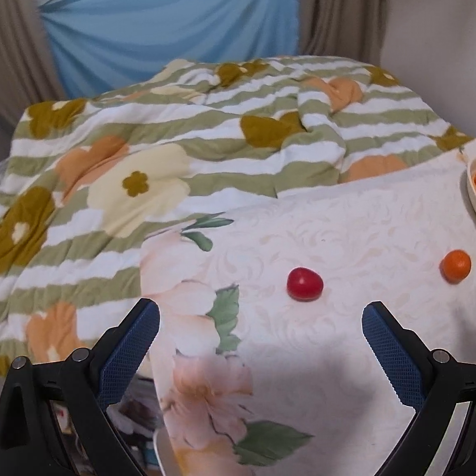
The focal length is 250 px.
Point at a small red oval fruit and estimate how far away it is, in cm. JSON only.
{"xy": [303, 282], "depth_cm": 22.8}
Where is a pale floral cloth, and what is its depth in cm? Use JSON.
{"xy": [283, 412], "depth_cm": 18.3}
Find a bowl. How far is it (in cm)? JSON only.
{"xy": [474, 165], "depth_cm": 30.8}
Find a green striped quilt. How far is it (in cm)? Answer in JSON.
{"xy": [203, 139], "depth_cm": 61.7}
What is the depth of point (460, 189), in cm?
31.4
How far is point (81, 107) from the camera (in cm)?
59.9
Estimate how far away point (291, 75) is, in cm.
83.1
